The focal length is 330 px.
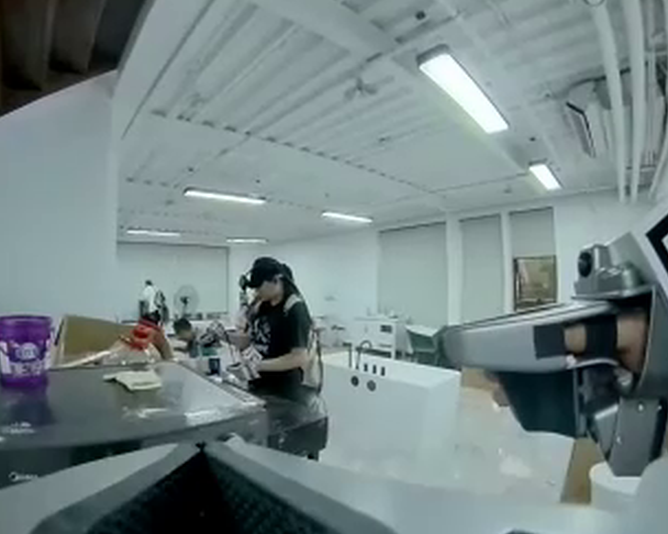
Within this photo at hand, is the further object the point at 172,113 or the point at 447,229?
the point at 447,229

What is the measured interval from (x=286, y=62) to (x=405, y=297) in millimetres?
4994

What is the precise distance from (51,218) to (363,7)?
215.7cm

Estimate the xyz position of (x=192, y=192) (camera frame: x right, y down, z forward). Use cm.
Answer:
(-179.7, -102.2, 404.6)

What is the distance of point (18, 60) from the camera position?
38.25 inches

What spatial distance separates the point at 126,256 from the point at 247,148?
119.05 inches

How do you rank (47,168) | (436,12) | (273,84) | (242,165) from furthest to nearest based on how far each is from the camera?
(242,165)
(273,84)
(436,12)
(47,168)

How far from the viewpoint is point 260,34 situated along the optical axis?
185.9 cm

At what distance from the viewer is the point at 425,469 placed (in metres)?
2.60

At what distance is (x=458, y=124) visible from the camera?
3.27 meters

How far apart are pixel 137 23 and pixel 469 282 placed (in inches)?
236.72

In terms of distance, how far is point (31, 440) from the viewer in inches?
13.12

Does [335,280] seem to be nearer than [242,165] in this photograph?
No

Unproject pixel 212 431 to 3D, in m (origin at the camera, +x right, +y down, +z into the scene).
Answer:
(-0.214, 0.320, 0.563)

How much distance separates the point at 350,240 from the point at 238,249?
2.25 m

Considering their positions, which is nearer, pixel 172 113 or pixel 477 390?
pixel 172 113

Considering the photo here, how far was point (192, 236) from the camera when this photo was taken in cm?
516.4

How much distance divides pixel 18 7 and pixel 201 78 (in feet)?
4.87

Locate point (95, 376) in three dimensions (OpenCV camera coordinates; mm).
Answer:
(-629, 311, 713)

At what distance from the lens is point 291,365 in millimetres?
1596

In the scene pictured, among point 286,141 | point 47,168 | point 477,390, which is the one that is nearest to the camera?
point 47,168

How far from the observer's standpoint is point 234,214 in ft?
17.97

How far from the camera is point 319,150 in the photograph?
12.401 feet
